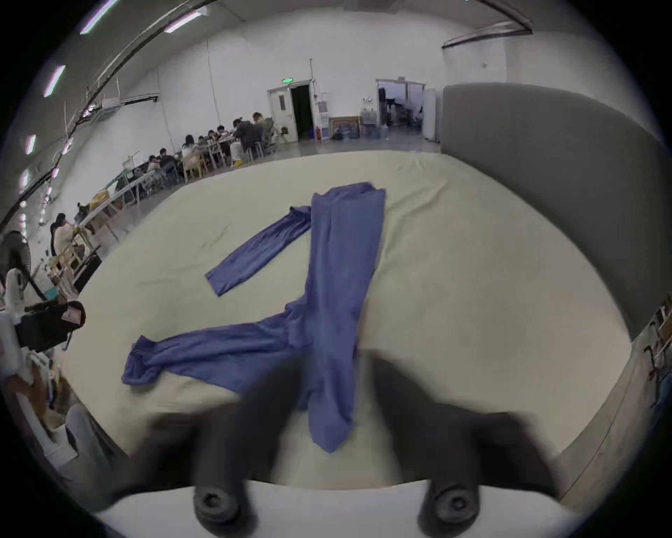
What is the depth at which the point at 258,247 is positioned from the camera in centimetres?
40.6

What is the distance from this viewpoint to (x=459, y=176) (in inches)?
27.35

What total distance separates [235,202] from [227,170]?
4501 mm

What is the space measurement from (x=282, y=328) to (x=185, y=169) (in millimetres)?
5914

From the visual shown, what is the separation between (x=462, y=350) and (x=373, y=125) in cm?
666.7

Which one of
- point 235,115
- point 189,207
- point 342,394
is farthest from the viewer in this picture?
point 235,115

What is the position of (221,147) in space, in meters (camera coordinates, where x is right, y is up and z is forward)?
(-2.979, 3.191, 4.016)

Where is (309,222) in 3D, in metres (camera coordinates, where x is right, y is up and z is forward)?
(-0.060, 0.111, 0.456)

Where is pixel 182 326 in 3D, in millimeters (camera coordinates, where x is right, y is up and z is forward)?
(-265, -98, 269)

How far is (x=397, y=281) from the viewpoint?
0.305m

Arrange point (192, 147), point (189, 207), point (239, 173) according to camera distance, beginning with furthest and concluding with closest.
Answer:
point (192, 147) → point (239, 173) → point (189, 207)

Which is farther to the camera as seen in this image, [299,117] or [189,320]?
[299,117]

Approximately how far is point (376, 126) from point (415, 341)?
6655 millimetres

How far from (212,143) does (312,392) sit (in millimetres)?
5956

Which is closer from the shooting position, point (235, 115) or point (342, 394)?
point (342, 394)

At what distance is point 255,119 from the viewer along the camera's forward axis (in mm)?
4191

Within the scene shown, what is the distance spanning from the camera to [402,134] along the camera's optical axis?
19.699ft

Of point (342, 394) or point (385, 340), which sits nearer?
point (342, 394)

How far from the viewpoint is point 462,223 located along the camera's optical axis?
16.38 inches

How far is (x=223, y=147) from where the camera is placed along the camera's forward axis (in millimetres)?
4065

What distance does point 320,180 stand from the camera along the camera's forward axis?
0.696 m

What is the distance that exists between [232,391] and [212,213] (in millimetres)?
622

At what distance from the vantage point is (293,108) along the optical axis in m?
5.241
